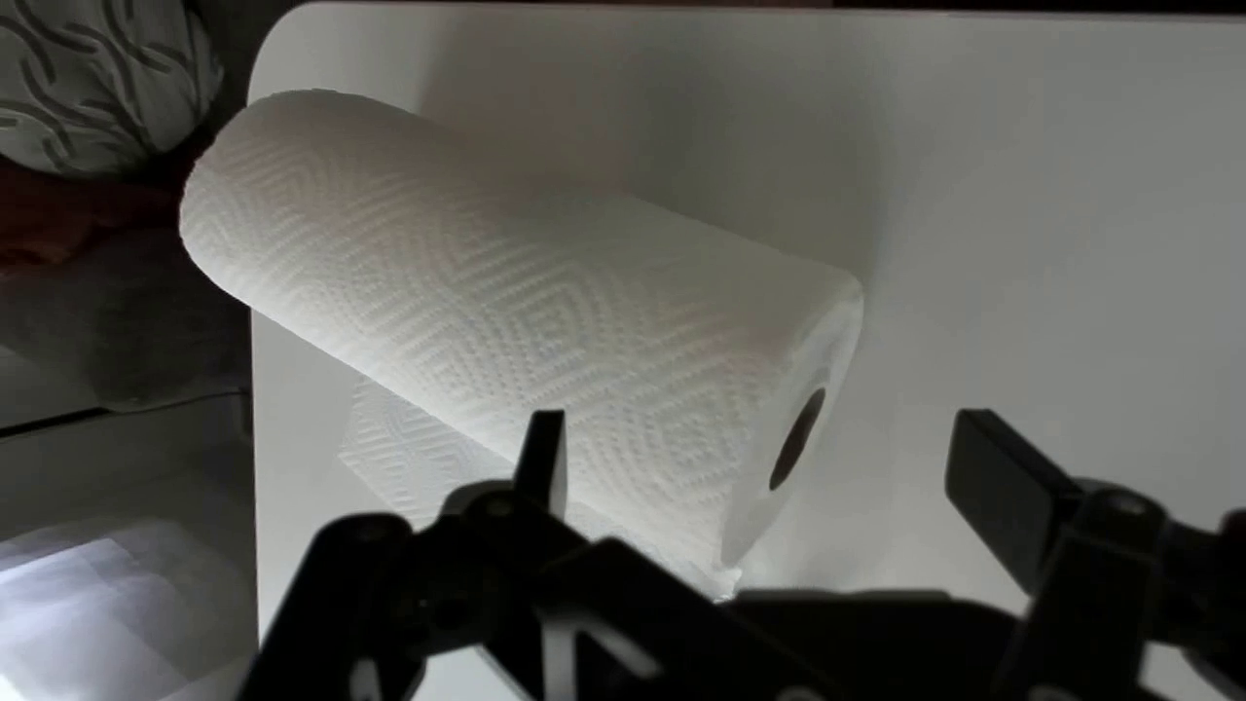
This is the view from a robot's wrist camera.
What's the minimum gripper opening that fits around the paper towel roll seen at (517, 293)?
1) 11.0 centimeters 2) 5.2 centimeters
1)
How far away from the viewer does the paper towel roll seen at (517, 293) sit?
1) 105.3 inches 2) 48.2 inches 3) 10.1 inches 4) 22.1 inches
3)
